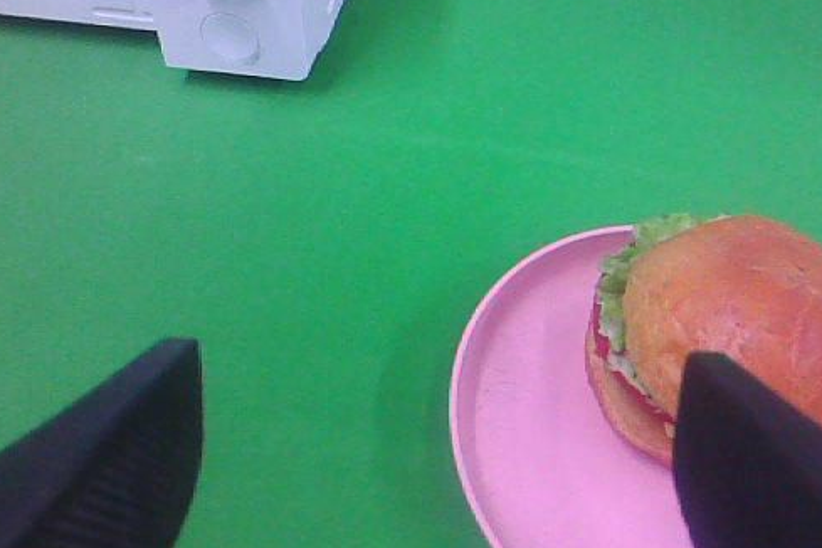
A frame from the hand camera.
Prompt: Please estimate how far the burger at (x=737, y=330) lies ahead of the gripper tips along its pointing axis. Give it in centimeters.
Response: 16.4 centimeters.

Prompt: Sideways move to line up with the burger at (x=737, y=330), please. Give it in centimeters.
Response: 10.8 centimeters to the right.

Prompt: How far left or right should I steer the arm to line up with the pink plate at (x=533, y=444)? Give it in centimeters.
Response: 4.1 centimeters to the right.

